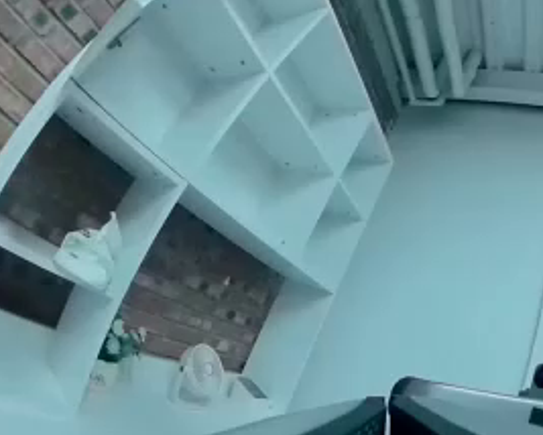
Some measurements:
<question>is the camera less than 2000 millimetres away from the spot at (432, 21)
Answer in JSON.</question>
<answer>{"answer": true}</answer>
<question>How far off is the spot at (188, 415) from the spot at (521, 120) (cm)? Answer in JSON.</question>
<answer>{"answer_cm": 200.9}</answer>
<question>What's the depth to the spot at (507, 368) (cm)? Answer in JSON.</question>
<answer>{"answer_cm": 79.8}</answer>
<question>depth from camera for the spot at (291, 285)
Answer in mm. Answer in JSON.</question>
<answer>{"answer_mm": 1247}</answer>
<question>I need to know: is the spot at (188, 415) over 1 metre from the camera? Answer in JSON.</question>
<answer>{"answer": false}</answer>
